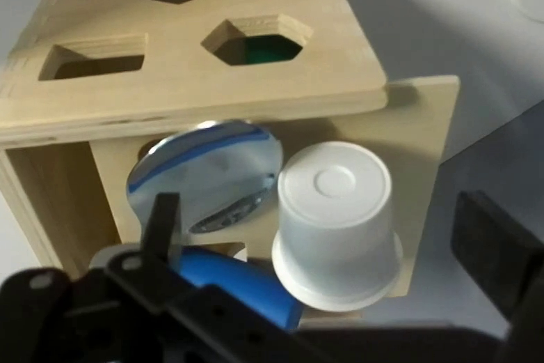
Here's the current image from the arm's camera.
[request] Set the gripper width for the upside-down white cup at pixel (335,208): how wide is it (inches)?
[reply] Around 1.6 inches
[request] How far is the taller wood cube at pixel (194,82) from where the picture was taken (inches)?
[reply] Around 7.1 inches
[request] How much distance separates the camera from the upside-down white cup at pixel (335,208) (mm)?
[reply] Around 168 millimetres
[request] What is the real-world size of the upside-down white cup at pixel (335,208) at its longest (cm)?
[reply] Around 6.3 centimetres
